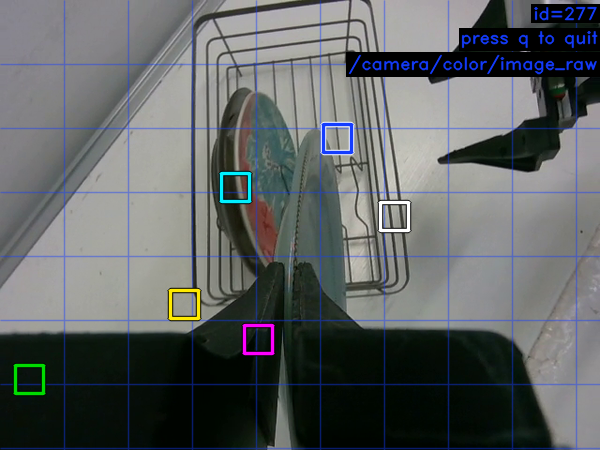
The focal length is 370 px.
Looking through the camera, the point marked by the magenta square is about 77 mm away.
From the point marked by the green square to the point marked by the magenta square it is 49 mm.
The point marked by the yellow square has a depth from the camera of 532 mm.
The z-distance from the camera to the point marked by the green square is 32 mm.
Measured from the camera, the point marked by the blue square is 561 mm away.
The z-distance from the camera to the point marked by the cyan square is 334 mm.
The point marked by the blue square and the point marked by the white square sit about 147 mm from each other.
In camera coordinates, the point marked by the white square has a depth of 529 mm.
